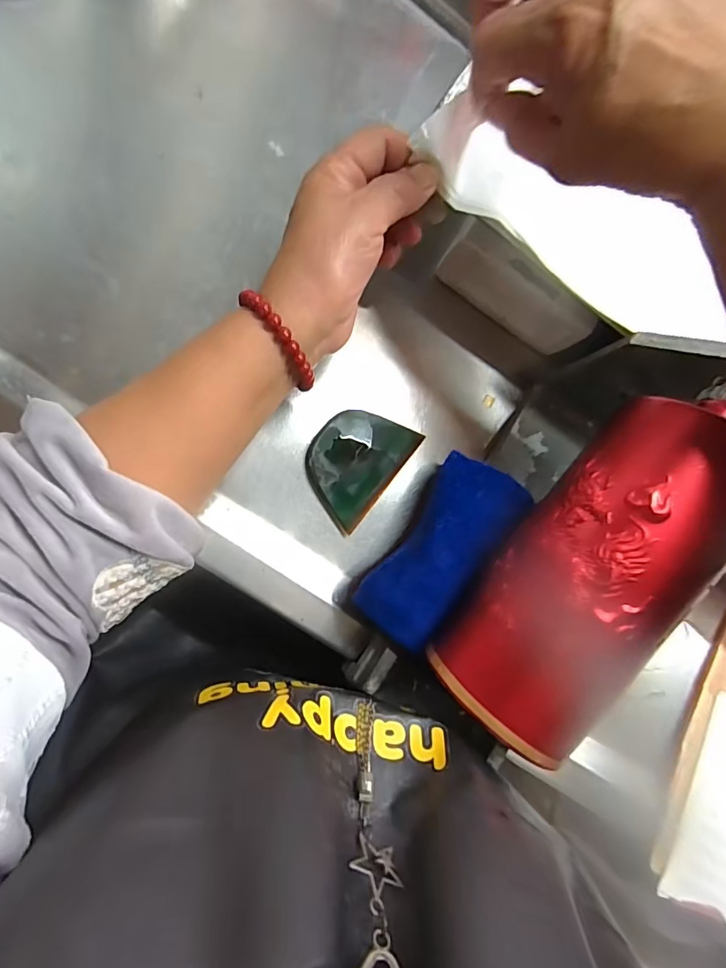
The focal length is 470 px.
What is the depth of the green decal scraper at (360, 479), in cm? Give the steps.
Edges: (420, 433), (341, 535)
Real size ≈ 8.6 cm
Size in the image = √((420 - 341)² + (535 - 433)²) = 129 px
Distance from the camera = focal length × real size / size in the image = 470 × 8.6 / 129 = 31.3 cm
